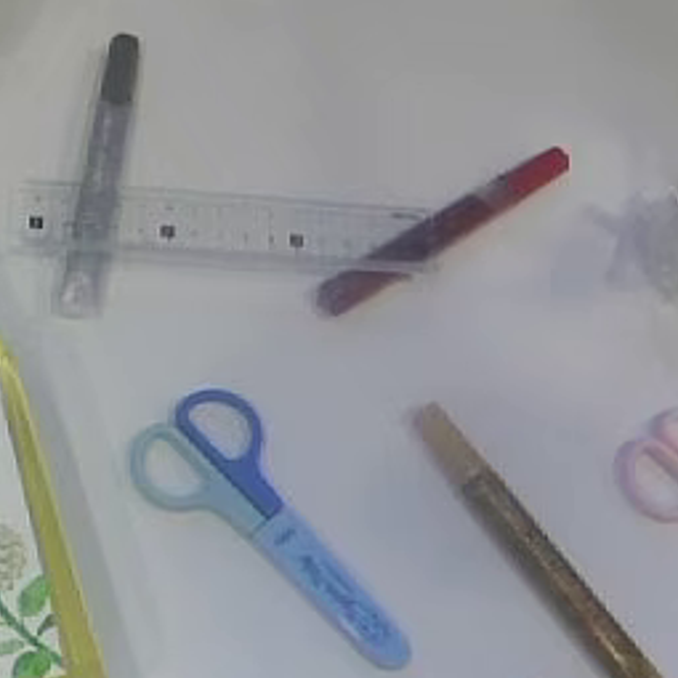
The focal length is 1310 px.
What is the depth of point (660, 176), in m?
0.556
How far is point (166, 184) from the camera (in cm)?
52.0
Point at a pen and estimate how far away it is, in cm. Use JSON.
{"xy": [466, 469], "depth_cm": 47.7}
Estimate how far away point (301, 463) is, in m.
0.481
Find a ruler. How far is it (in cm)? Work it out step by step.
Position in the image: (211, 229)
Opposite edges: (14, 216), (388, 241)
Apparent size = sqrt((388 - 14)**2 + (241 - 216)**2) = 375 px
True size ~ 14.7 cm
Depth = focal length * true size / apparent size = 1310 * 14.7 / 375 = 51.4 cm
